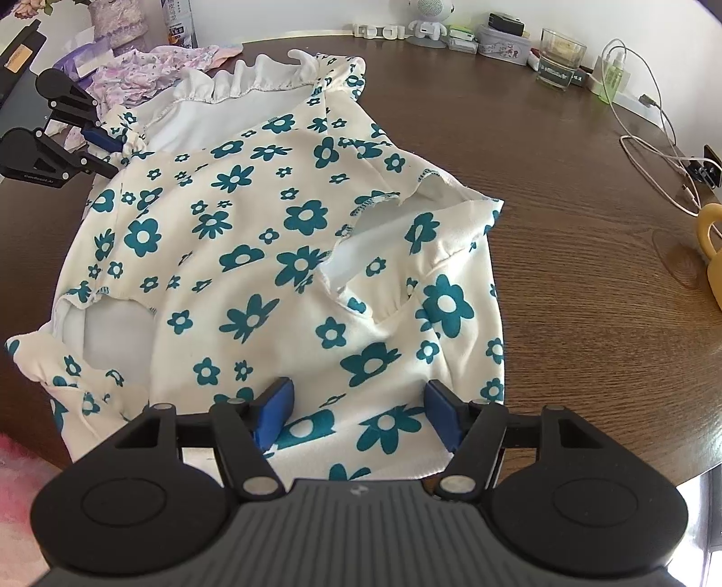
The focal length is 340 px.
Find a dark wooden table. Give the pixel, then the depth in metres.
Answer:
[586, 235], 0.234 metres

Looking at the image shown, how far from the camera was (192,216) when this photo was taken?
8.75 inches

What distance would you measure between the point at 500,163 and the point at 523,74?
382mm

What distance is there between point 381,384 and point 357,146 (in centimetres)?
19.8

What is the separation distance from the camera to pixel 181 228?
0.710ft

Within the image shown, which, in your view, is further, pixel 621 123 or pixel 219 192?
pixel 621 123

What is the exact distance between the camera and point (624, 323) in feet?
0.624

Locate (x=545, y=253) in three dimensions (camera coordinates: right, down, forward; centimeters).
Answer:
(13.5, -3.8, 22.0)

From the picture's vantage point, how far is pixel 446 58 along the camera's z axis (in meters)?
0.465

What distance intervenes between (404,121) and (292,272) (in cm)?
23.7

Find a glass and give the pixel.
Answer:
[560,59]

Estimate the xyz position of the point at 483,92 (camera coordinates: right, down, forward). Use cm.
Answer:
(16.8, -29.4, 37.7)

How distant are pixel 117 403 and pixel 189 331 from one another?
55 mm

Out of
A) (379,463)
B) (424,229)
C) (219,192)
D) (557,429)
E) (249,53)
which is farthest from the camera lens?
(249,53)

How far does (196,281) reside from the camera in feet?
0.556

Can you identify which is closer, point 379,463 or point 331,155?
point 379,463

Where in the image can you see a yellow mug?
[710, 252]

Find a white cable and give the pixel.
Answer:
(650,126)

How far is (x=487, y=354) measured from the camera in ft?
0.494

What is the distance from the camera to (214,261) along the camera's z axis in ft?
0.593

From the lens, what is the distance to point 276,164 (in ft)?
0.832
